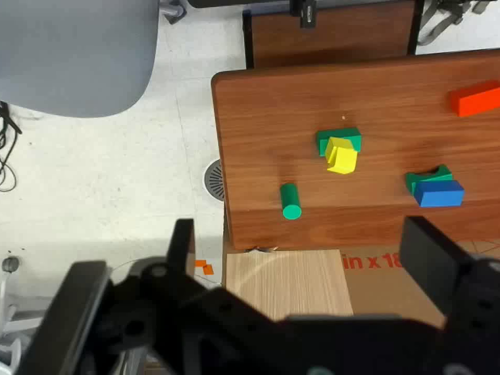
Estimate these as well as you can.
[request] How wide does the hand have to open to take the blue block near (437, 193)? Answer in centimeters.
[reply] Around 4.2 cm
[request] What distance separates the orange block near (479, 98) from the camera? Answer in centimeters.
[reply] Around 53.1 cm
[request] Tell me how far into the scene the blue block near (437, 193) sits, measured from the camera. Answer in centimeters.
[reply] Around 58.9 cm
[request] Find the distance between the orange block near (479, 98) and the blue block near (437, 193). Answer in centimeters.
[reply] Around 14.8 cm
